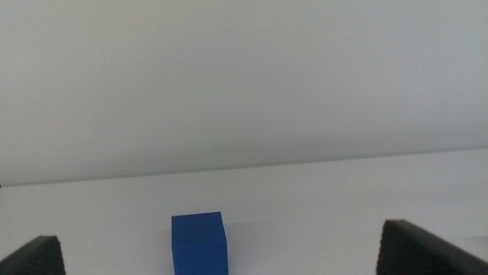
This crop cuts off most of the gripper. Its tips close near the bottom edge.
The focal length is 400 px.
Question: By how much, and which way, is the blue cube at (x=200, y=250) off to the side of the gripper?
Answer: Left: 7 mm

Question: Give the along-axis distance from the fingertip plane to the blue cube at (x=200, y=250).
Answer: Approximately 202 mm

